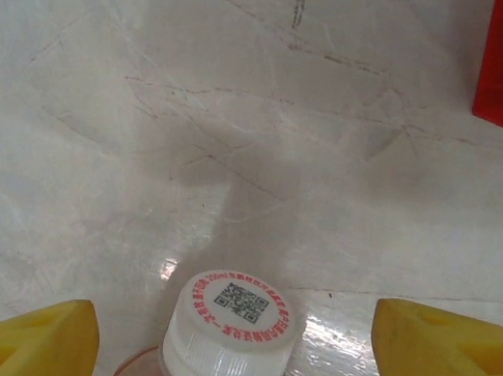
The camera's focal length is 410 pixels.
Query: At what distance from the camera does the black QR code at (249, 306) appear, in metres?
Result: ~0.098 metres
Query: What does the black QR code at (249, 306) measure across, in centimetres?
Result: ~1.1 centimetres
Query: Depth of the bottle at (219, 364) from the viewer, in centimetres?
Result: ~8.7 centimetres
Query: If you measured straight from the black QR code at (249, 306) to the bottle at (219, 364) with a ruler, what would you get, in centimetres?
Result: ~1.6 centimetres
